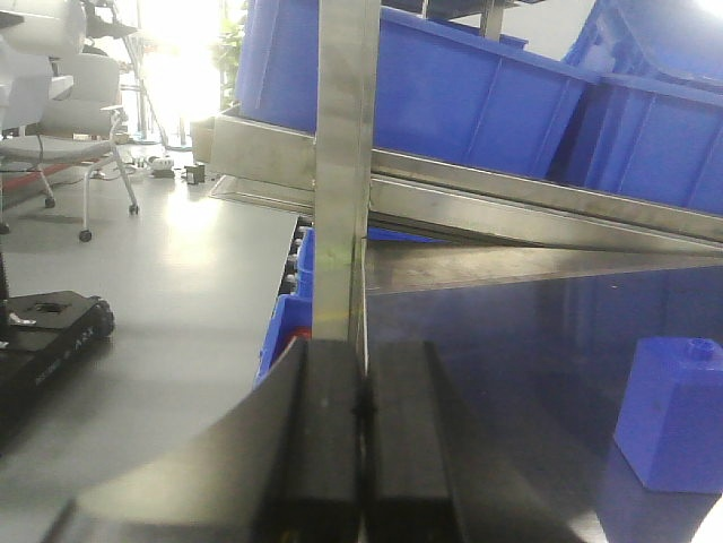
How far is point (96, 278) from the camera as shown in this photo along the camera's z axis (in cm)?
223.8

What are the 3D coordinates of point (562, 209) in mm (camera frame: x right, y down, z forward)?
(269, -46, 706)

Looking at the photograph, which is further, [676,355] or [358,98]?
[358,98]

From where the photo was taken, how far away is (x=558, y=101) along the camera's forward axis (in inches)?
29.14

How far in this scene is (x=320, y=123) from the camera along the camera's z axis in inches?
24.05

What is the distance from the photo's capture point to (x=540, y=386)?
15.07 inches

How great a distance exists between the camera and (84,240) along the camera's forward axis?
2596 millimetres

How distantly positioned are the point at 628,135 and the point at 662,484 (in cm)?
52.0

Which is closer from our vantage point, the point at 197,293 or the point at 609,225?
the point at 609,225

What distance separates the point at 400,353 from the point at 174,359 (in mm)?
1745

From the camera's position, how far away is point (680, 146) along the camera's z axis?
2.334 ft

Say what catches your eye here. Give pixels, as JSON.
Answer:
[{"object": "office chair", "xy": [69, 126]}]

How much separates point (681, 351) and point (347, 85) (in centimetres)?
41.6

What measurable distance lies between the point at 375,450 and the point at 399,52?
2.229 ft

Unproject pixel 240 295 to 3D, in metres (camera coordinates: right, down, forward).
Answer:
(-0.419, 0.191, 2.152)

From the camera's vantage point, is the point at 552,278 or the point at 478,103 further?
the point at 478,103

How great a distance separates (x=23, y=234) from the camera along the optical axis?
2627mm

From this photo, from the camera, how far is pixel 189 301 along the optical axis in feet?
6.855
